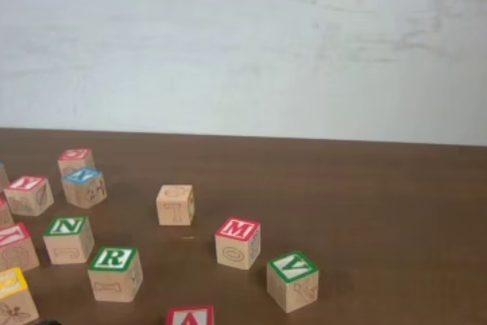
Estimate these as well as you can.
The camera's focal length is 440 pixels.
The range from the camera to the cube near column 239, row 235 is 36.8 cm.
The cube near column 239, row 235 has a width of 3.7 cm.
